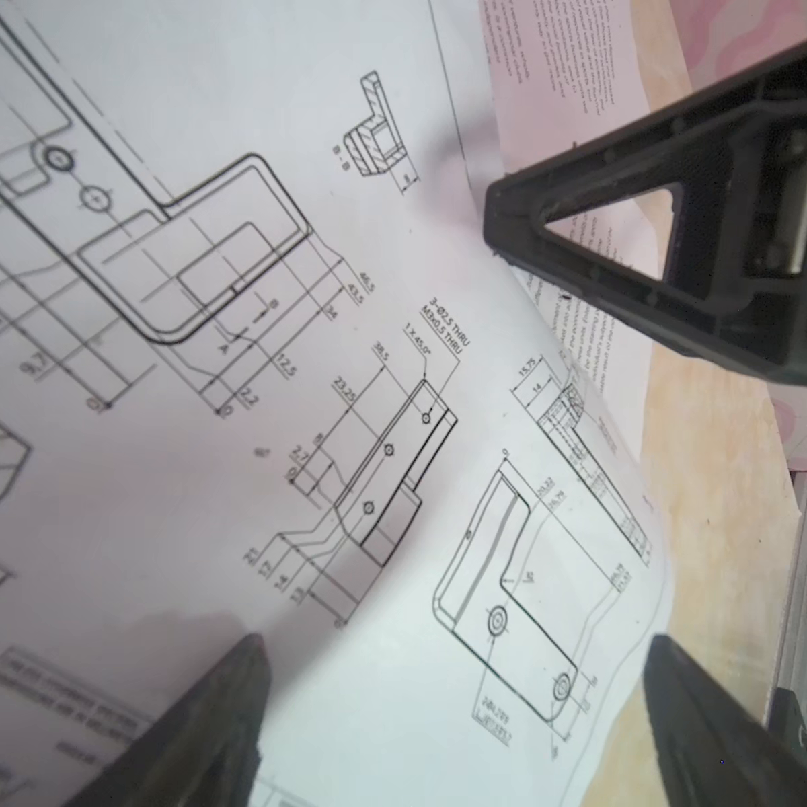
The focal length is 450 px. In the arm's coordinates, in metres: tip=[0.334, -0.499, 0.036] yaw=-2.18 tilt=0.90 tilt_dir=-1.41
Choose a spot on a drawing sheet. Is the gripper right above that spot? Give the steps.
Drawing sheet: at (206, 401)
Going straight down, the gripper lands at: (372, 627)
Error right in the image ≈ -0.041 m
Error up in the image ≈ 0.050 m
Image right, in the arm's axes = (cos(yaw), sin(yaw)) = (cos(-2.18), sin(-2.18)) = (-0.572, -0.820)
Image up, in the arm's axes = (-sin(yaw), cos(yaw)) = (0.820, -0.572)
Move = error right · image right + error up · image up = -0.041 · (-0.572, -0.820) + 0.050 · (0.820, -0.572) = (0.064, 0.005) m
Target = tip + move = (0.334, -0.499) + (0.064, 0.005) = (0.398, -0.494) m
Length of the move = √(0.064² + 0.005²) = 0.064 m
Lined up (within 0.02 m)? 0.064 ≥ 0.02, so no
